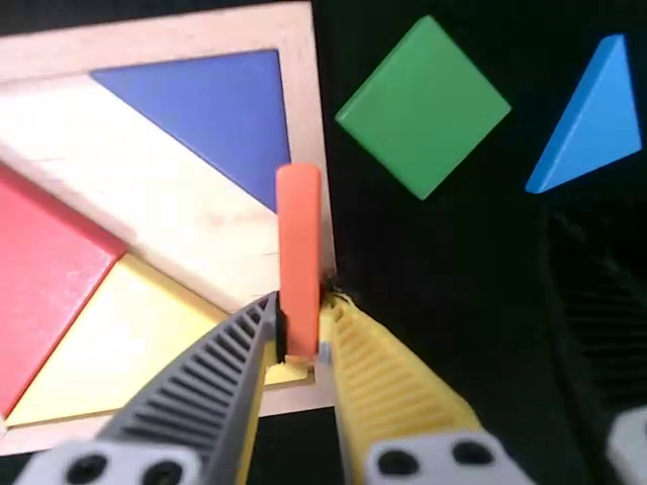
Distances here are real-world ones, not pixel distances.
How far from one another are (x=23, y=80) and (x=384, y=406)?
121 millimetres

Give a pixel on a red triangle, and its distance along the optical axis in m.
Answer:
(44,278), 0.135 m

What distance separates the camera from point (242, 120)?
0.405ft

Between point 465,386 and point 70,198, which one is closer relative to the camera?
point 70,198

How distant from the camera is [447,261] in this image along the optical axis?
14.7 cm

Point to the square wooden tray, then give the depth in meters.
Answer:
(303, 120), 0.124 meters

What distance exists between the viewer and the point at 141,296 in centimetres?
14.0

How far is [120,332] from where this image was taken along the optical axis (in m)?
0.143

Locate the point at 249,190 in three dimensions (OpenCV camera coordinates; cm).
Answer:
(-1.8, -1.3, 13.0)

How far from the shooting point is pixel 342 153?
0.134m

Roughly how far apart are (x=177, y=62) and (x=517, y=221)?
0.360ft

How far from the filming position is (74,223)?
131 mm

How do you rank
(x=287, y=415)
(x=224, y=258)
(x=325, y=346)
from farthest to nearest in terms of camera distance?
(x=287, y=415) > (x=224, y=258) > (x=325, y=346)

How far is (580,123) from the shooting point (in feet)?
0.422

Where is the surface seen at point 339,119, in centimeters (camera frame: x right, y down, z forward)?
(0.7, -3.1, 12.3)

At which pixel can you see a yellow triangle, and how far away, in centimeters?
(130, 343), 14.4 centimeters

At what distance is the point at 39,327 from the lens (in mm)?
139

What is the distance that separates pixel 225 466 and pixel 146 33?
0.102 meters

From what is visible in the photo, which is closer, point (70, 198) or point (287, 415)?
point (70, 198)

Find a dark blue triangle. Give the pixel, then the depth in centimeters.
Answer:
(217,105), 12.2 centimeters

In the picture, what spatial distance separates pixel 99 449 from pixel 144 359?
3.05 inches
